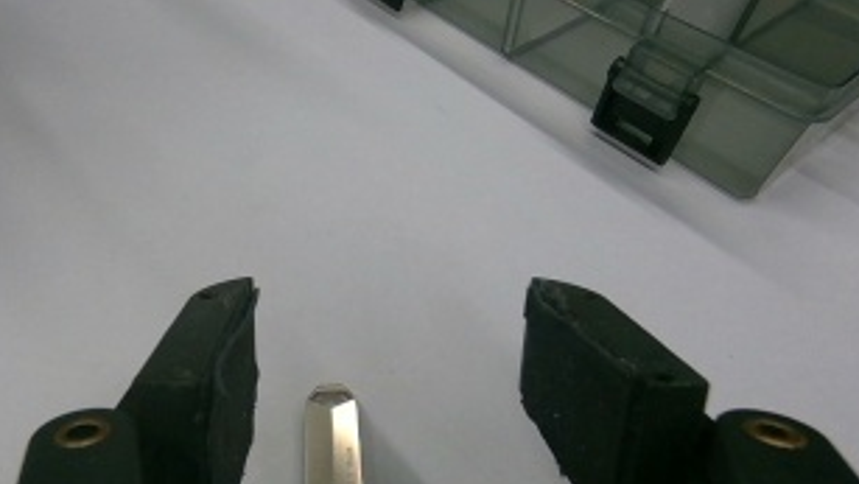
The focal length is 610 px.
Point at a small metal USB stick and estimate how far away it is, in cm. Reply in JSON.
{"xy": [334, 471], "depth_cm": 13.2}
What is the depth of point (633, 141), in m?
0.191
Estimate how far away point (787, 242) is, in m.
0.172
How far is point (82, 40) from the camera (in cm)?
23.9
